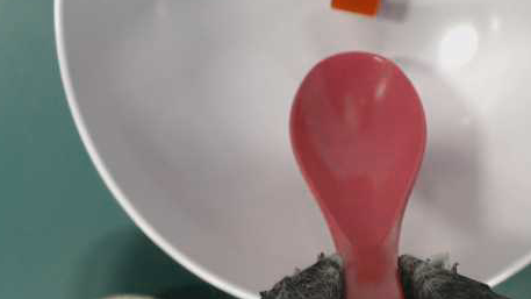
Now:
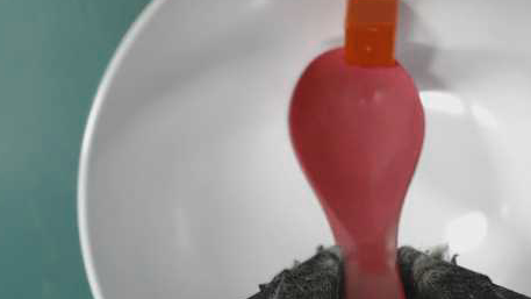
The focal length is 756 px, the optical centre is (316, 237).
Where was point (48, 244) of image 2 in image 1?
[28, 92]
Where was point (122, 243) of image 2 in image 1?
[101, 73]
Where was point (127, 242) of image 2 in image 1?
[106, 73]
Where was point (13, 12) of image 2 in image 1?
out of view
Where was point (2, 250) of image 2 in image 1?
out of view
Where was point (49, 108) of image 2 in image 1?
out of view
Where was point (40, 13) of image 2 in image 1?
out of view
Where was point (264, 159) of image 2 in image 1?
out of view
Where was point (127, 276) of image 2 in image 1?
[107, 107]
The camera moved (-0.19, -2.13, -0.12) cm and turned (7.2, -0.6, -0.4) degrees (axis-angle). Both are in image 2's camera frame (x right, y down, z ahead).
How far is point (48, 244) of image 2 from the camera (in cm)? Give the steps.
In image 1: (28, 92)
Lens distortion: small
With the camera's turn undone = (28, 92) rotated by (-7.2, 0.6, 0.4) degrees = (42, 187)
Shift in y = 187 − 244 = -57 px
Pixels from centre = 187 − 237 = -50 px
Depth = (focal length × move down − pixels from centre × move ahead) / shift = (756 × (-2.13) − (-50) × (-0.12)) / (-57) = (-1610.28 − 6) / (-57) = -1616.28 / (-57) = 28.4 cm
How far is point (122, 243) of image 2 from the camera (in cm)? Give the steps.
In image 1: (101, 73)
Lens distortion: small
With the camera's turn undone = (101, 73) rotated by (-7.2, 0.6, 0.4) degrees = (114, 169)
Shift in y = 169 − 243 = -74 px
Pixels from centre = 169 − 237 = -68 px
Depth = (focal length × move down − pixels from centre × move ahead) / shift = (756 × (-2.13) − (-68) × (-0.12)) / (-74) = (-1610.28 − 8.16) / (-74) = -1618.44 / (-74) = 21.9 cm
